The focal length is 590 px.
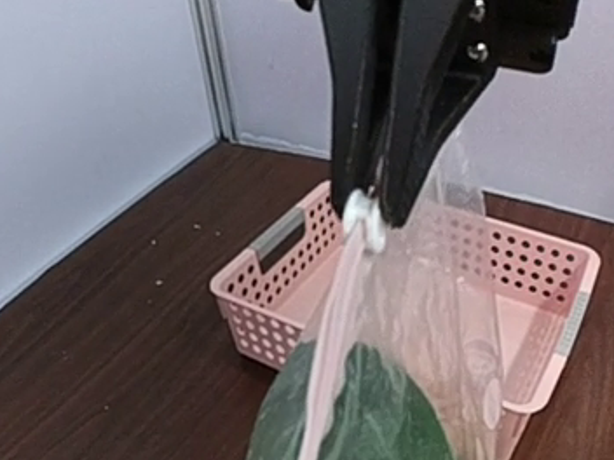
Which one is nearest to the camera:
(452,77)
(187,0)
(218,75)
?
(452,77)

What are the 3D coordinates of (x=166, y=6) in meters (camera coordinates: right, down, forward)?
(-0.206, -0.342, 0.827)

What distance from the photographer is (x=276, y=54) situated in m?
0.87

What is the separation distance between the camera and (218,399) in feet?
1.63

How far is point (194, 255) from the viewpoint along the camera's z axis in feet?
2.25

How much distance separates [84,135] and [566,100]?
0.62 meters

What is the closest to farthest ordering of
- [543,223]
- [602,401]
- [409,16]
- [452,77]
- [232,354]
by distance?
1. [409,16]
2. [452,77]
3. [602,401]
4. [232,354]
5. [543,223]

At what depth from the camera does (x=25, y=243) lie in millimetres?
684

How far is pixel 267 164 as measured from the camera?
86.2 cm

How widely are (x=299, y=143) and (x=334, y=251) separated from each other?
0.32 m

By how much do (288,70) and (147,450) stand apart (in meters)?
0.61

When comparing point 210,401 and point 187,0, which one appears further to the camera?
point 187,0

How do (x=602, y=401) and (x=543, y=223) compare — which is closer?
(x=602, y=401)

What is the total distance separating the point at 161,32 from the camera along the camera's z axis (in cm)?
82.8

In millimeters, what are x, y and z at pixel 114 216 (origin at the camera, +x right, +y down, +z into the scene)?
(-269, -21, 790)

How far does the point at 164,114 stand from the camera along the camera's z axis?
868mm

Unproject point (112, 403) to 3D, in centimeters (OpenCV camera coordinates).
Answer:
(-17.9, 15.9, 50.3)

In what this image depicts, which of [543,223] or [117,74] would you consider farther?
[117,74]

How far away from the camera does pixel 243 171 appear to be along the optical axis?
851 mm

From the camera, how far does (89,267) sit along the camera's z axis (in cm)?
68.8

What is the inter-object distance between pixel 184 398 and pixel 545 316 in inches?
13.85

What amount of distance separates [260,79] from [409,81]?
2.623ft

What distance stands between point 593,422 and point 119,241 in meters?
0.59
